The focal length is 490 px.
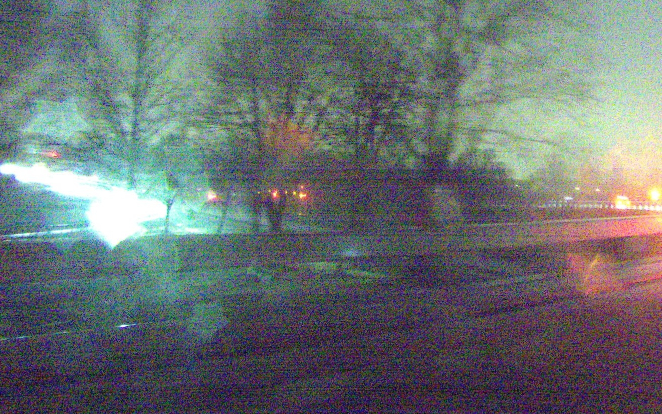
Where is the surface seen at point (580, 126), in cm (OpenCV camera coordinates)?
(726, -226, 1407)

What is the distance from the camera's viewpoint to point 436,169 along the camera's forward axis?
12.8 meters

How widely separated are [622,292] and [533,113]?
12237 millimetres

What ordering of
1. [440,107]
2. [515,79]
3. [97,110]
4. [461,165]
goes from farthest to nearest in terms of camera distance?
[97,110] > [440,107] > [461,165] > [515,79]

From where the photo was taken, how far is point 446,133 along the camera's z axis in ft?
42.6

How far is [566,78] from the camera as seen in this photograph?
498 inches

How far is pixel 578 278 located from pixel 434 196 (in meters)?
8.54

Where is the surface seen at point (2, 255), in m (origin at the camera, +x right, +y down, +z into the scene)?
(-20.35, 2.86, 30.99)

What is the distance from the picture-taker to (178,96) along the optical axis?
20.5 m

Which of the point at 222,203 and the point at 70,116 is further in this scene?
the point at 222,203

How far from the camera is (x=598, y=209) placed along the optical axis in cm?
450

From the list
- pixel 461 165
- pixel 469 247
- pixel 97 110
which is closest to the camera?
pixel 469 247

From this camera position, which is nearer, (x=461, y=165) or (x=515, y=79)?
(x=515, y=79)

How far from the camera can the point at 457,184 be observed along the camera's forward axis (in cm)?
1224

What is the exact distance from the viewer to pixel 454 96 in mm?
13067

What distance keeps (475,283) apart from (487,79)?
5537mm

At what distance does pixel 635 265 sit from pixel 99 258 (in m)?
29.2

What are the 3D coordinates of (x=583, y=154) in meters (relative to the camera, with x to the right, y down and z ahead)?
(7.19, -1.44, 13.80)

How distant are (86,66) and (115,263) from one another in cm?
1358

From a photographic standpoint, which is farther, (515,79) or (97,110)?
(97,110)

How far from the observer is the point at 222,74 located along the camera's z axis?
41.3ft

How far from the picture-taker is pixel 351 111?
12595 mm

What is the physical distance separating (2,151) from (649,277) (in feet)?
53.5
